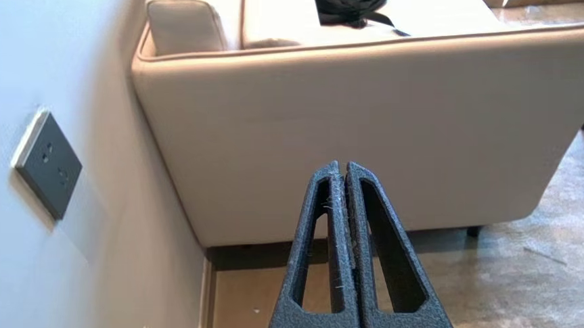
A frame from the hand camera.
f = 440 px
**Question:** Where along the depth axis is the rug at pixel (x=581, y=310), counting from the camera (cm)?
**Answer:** 106.4

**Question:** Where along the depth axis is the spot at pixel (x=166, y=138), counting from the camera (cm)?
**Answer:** 82.6

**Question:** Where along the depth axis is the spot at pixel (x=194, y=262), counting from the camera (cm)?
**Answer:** 105.0

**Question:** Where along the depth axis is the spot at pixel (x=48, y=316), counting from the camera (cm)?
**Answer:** 44.7

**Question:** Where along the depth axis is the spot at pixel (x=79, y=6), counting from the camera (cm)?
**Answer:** 59.2

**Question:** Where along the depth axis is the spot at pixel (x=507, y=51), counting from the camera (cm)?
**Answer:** 74.1

